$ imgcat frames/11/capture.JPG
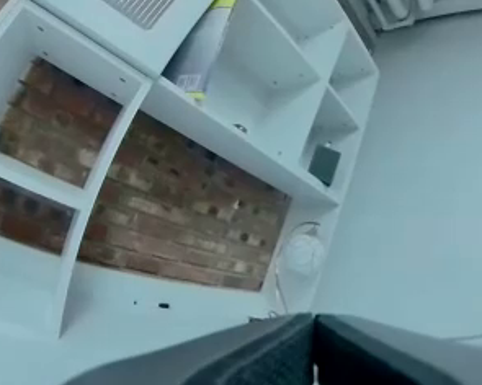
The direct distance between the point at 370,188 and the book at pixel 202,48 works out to 95cm.
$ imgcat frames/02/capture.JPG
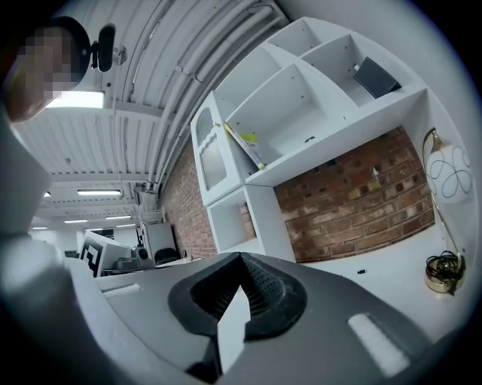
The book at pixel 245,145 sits 39cm from the camera.
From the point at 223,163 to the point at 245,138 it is 21cm.
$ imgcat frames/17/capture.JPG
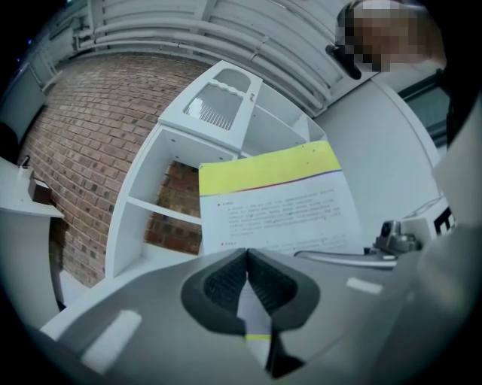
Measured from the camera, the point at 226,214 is 13cm away.
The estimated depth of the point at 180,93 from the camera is 32cm.
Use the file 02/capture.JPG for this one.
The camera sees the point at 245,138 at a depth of 57cm.
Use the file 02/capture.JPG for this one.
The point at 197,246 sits 144cm from the camera.
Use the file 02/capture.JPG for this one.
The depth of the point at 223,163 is 49cm.
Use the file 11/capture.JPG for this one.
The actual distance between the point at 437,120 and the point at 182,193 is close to 117cm.
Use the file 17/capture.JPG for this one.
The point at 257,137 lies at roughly 69cm from the camera.
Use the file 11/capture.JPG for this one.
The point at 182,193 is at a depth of 83cm.
